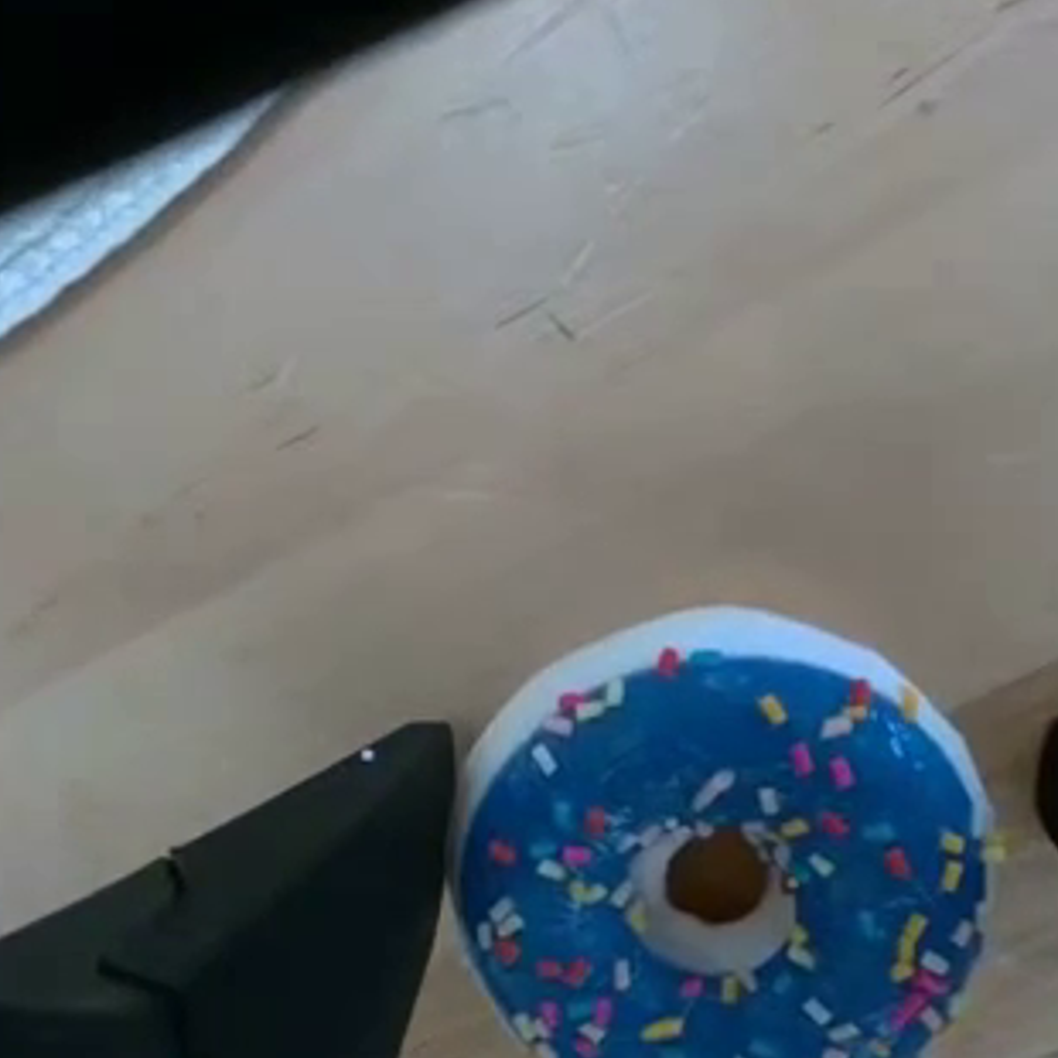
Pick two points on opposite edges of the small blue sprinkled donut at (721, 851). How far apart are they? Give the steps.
Actual span: about 4.7 cm
Edges: (458, 832), (985, 908)
Span in pixels = sqrt((985 - 458)^2 + (908 - 832)^2) = 532 px
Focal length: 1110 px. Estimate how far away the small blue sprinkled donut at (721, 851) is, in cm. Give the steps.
Depth = focal length * actual span / span in pixels = 1110 * 4.7 / 532 = 9.8 cm
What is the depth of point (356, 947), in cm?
8.1
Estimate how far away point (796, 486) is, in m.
0.11
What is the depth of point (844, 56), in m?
0.10
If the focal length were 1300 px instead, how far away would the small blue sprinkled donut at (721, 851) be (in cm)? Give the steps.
Depth = focal length * actual span / span in pixels = 1300 * 4.7 / 532 = 11.5 cm
